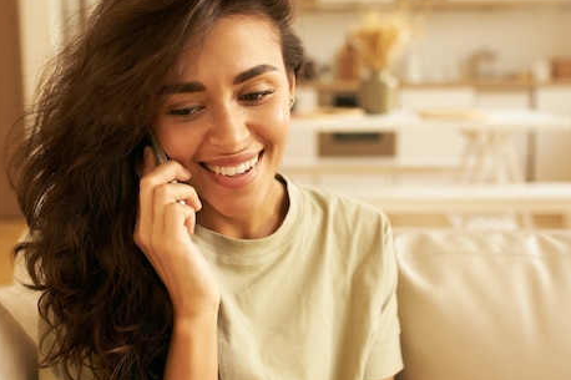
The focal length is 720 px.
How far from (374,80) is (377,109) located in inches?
6.3

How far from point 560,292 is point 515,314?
0.27 ft

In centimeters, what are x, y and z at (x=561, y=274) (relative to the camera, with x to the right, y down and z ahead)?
(44, 14, 115)

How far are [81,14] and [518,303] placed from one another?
2.62ft

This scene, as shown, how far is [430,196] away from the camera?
3.46 m

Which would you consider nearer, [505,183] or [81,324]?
[81,324]

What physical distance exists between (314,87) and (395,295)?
506 cm

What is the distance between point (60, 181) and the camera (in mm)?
961

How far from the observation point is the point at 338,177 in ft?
19.8

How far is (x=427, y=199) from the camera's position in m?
3.43

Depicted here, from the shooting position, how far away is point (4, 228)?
16.6 ft

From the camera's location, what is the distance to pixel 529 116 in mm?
4017

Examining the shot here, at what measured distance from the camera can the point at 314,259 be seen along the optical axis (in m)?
1.08

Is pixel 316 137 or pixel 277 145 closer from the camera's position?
pixel 277 145

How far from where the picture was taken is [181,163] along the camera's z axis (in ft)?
3.19

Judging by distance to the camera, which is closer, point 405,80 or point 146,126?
point 146,126

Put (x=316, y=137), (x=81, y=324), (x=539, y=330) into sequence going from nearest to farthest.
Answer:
(x=81, y=324)
(x=539, y=330)
(x=316, y=137)

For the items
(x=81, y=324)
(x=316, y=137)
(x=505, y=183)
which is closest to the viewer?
(x=81, y=324)

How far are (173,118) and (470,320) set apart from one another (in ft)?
1.81

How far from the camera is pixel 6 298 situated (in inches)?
44.6

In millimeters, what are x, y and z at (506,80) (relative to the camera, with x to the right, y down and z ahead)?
(1933, -958, 6272)

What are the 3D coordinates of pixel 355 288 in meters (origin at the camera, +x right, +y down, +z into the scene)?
(0.11, 0.15, 1.08)

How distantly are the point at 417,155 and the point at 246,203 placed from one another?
513 centimetres
